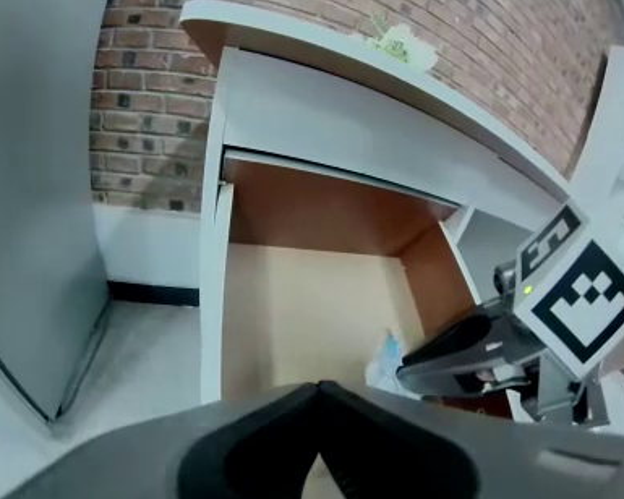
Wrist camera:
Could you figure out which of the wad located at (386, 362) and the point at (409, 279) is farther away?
the point at (409, 279)
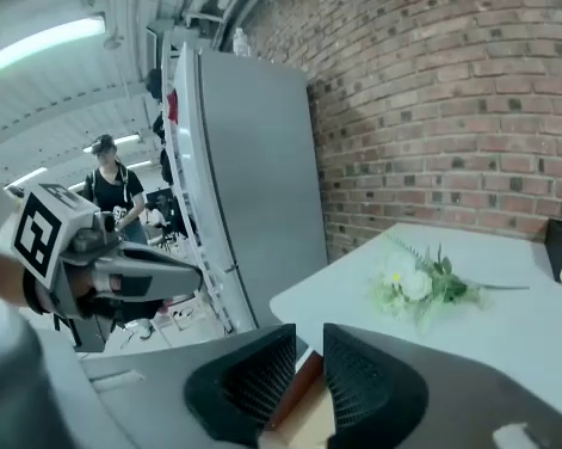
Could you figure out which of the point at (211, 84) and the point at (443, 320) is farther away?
the point at (211, 84)
